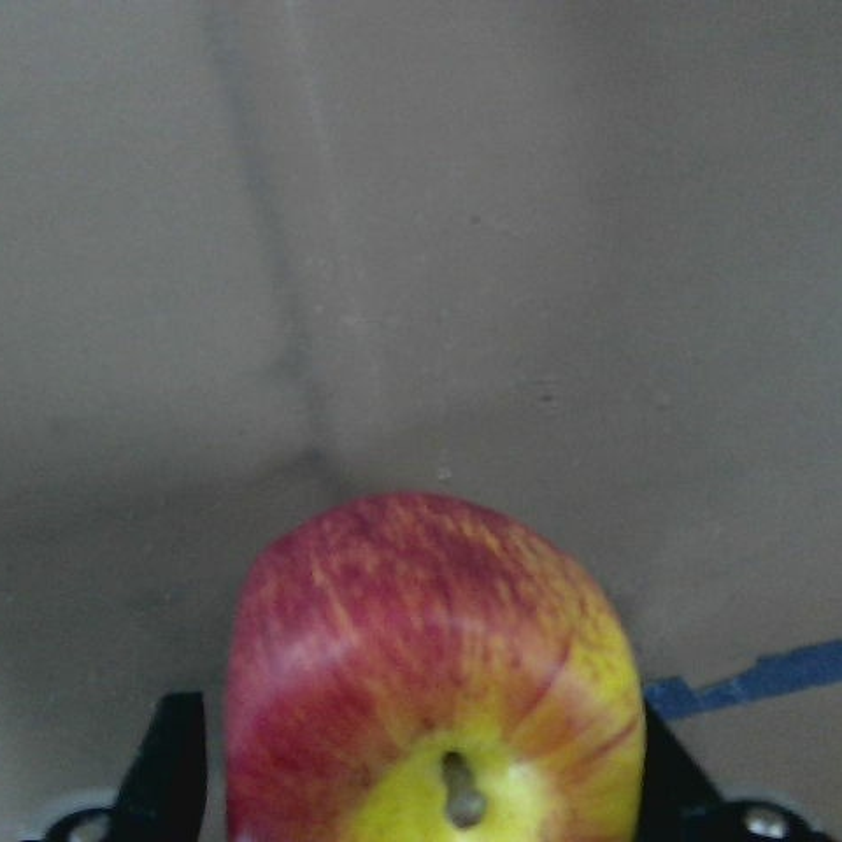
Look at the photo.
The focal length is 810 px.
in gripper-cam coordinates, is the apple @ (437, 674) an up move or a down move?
up
